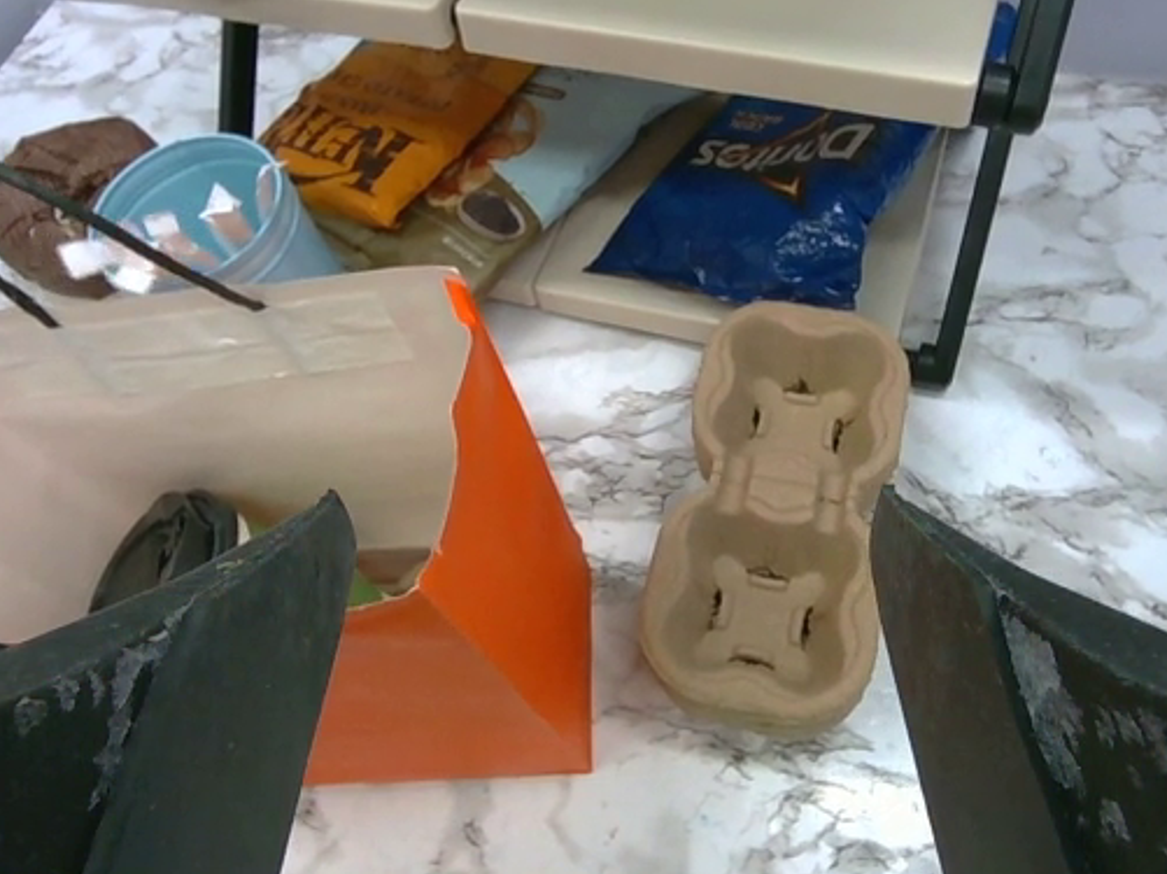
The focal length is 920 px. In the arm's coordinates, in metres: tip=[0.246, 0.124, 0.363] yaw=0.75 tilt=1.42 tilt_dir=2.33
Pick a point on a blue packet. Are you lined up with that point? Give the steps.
Blue packet: pixel (765, 208)
Where the gripper would land if it went straight down: (711, 819)
Offset right in the image ≈ 0.049 m
Offset up in the image ≈ 0.304 m
Image right, in the arm's axes = (cos(yaw), sin(yaw)) = (cos(0.75), sin(0.75)) = (0.732, 0.682)
Image up, in the arm's axes = (-sin(yaw), cos(yaw)) = (-0.682, 0.732)
Move = offset right × image right + offset up × image up = 0.049 × (0.732, 0.682) + 0.304 × (-0.682, 0.732) = (-0.171, 0.256) m
Target = tip + move = (0.246, 0.124) + (-0.171, 0.256) = (0.075, 0.380) m
Length of the move = √((-0.171)² + 0.256²) = 0.308 m
Lined up (within 0.02 m)? 0.308 ≥ 0.02, so no
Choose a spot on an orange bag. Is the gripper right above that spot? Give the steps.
Orange bag: pixel (362, 388)
Where the gripper would land if it went straight down: (711, 819)
Offset right in the image ≈ -0.117 m
Offset up in the image ≈ 0.128 m
Image right, in the arm's axes = (cos(yaw), sin(yaw)) = (cos(0.75), sin(0.75)) = (0.732, 0.682)
Image up, in the arm's axes = (-sin(yaw), cos(yaw)) = (-0.682, 0.732)
Move = offset right × image right + offset up × image up = -0.117 × (0.732, 0.682) + 0.128 × (-0.682, 0.732) = (-0.173, 0.014) m
Target = tip + move = (0.246, 0.124) + (-0.173, 0.014) = (0.073, 0.138) m
Length of the move = √((-0.173)² + 0.014²) = 0.174 m
Lined up (within 0.02 m)? 0.174 ≥ 0.02, so no
